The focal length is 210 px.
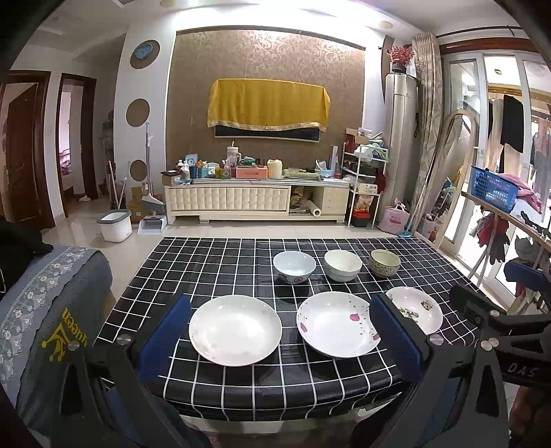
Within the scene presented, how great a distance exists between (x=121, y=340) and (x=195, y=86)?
7.470ft

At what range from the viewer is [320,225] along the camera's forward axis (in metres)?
2.022

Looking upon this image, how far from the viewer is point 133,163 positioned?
1.819 metres

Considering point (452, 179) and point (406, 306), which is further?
point (452, 179)

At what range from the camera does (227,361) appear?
1.018ft

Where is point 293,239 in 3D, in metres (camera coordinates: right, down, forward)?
(0.056, 0.031, 0.784)

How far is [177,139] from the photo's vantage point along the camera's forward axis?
72.40 inches

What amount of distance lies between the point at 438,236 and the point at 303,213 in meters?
1.423

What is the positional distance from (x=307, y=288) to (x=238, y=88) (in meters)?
1.910

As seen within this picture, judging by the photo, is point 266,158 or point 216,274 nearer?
point 216,274

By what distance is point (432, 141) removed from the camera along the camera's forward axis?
1.594 m

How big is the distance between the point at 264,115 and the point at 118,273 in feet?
5.928

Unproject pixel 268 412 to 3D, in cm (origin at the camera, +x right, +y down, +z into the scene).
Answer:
(-1.7, 29.5, 25.0)

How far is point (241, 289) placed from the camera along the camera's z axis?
0.519 metres

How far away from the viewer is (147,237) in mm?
1575

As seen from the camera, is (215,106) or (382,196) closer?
(215,106)

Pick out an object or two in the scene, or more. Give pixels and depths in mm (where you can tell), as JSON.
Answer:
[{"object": "pink-flowered plate", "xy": [339, 324], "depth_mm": 420}, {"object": "black checked table", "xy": [207, 262], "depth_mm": 611}, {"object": "white bin", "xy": [115, 226], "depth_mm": 1353}, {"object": "pale blue bowl", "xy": [294, 266], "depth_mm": 588}, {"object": "green-rimmed bowl", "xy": [385, 263]}, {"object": "plain plate", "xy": [235, 330], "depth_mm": 386}]

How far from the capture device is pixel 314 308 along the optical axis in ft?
1.473
